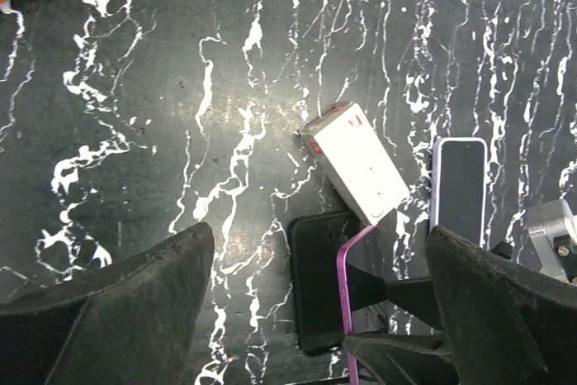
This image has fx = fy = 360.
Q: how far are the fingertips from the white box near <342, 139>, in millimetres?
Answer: About 194 millimetres
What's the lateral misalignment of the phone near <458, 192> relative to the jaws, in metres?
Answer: Right 0.162 metres
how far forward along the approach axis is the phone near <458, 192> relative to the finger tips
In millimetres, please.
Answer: About 188 millimetres
